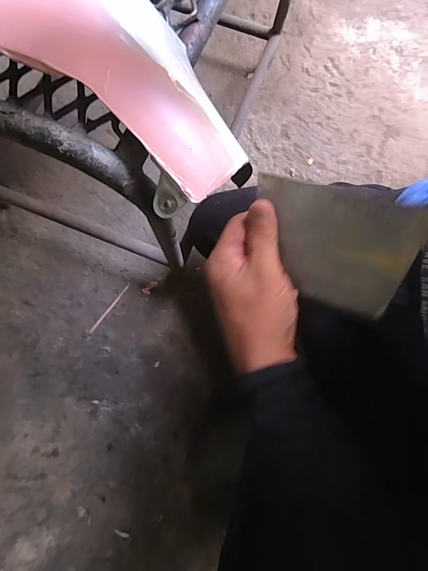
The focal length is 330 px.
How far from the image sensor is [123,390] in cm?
67.3

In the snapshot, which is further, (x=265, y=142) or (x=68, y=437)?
(x=265, y=142)

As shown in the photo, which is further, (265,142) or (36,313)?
(265,142)

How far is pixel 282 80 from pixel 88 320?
0.770 metres

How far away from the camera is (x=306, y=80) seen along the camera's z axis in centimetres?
80.9

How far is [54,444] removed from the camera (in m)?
0.654

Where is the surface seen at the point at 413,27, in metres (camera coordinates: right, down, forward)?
(0.578, -0.747, 0.862)

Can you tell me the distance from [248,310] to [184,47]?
0.229 m

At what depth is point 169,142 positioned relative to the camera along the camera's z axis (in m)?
0.224

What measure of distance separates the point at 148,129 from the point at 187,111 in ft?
0.113

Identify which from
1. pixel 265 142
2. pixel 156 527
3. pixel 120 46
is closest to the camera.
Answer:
pixel 120 46

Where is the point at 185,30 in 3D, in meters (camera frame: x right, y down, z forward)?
(-0.026, -0.231, 0.261)

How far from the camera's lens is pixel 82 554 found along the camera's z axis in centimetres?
62.3

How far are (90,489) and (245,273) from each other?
60.2cm

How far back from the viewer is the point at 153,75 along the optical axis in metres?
0.221

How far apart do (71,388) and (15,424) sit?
0.120 meters

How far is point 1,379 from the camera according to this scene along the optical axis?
0.661 metres

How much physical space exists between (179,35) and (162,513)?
72.3 centimetres

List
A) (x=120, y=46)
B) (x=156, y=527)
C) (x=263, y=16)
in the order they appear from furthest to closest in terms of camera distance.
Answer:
(x=263, y=16)
(x=156, y=527)
(x=120, y=46)

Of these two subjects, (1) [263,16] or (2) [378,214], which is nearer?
(2) [378,214]

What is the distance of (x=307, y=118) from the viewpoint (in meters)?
0.788

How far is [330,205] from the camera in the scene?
235 millimetres

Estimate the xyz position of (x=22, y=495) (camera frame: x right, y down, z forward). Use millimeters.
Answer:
(-350, 371, 640)
